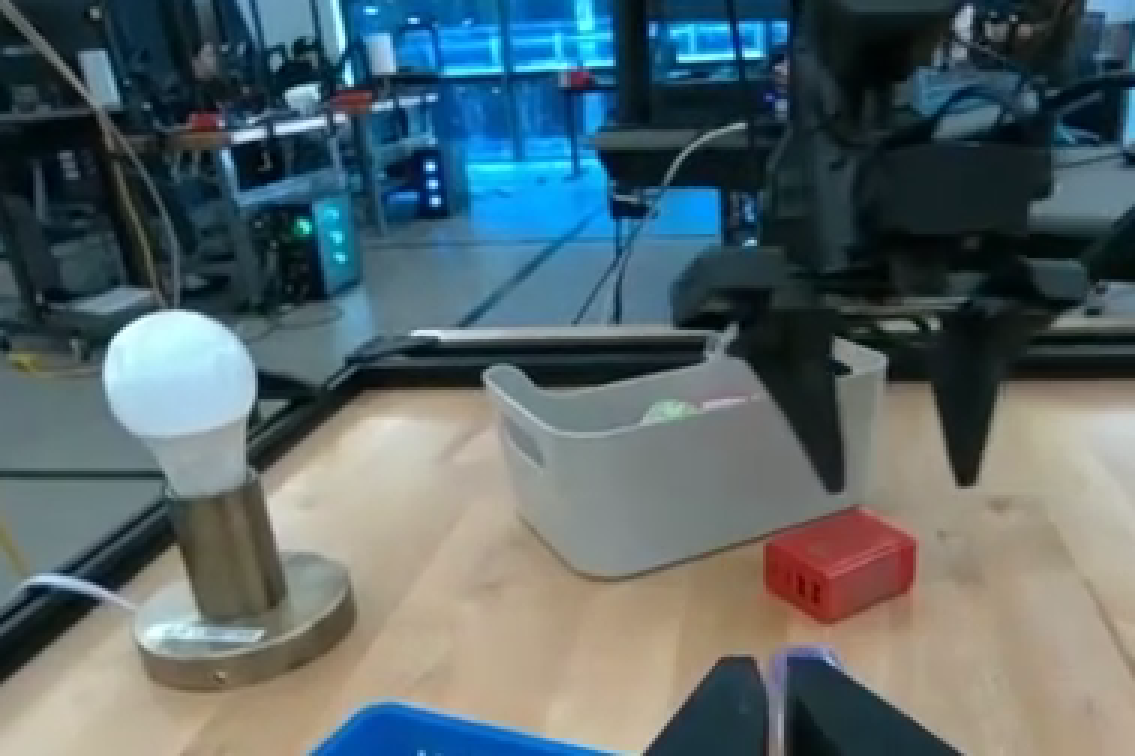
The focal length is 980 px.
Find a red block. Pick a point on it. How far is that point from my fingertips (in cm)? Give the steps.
Where the fingertips would meet: pixel (765, 692), depth ≈ 11.0 cm
Red block: pixel (839, 559), depth ≈ 48.1 cm
Forward = object depth - fingertip depth = 48.1 - 11.0 = 37.1 cm
Right of the fingertips ≈ 7.1 cm
Down from the fingertips ≈ -0.1 cm
Total distance = √(forward² + right² + down²) = √(37.1² + 7.1² + (-0.1)²) = 37.8 cm
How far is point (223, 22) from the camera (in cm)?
405.2
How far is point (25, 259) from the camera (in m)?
3.808
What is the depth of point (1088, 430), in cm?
70.1
